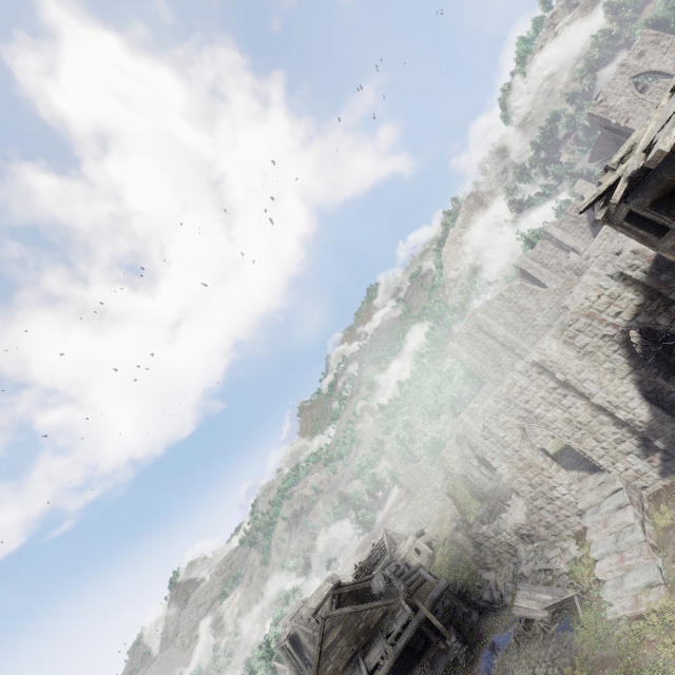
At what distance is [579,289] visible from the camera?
73.6 ft

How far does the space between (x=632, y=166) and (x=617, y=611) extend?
1553cm

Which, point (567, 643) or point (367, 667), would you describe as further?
point (367, 667)

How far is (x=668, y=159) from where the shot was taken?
20.4 ft

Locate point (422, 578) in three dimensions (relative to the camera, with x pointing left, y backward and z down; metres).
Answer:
(-6.01, -23.89, 17.06)

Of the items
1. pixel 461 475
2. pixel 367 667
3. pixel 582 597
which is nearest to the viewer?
pixel 582 597

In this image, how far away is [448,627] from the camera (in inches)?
886

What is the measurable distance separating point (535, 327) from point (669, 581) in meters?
25.7

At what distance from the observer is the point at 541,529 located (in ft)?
61.1

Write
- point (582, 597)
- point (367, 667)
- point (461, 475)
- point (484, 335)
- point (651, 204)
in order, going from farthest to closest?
point (484, 335) > point (461, 475) > point (367, 667) > point (582, 597) > point (651, 204)

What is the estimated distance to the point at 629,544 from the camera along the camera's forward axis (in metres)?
13.5

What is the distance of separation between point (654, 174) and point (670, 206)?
139cm

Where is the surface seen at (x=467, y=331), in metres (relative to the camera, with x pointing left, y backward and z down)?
(-14.98, -38.81, -0.67)

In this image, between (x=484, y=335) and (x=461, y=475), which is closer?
(x=461, y=475)

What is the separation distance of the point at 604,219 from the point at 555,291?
25712mm

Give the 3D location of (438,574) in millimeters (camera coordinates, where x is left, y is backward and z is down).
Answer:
(-9387, -31453, 22066)

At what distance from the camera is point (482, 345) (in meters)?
38.2

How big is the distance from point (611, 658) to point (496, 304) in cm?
2939

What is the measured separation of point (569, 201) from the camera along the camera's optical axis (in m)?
79.5

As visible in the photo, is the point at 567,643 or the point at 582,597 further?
the point at 582,597

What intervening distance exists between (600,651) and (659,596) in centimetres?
286

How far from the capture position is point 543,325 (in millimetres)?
33656

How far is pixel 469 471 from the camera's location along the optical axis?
2641 centimetres
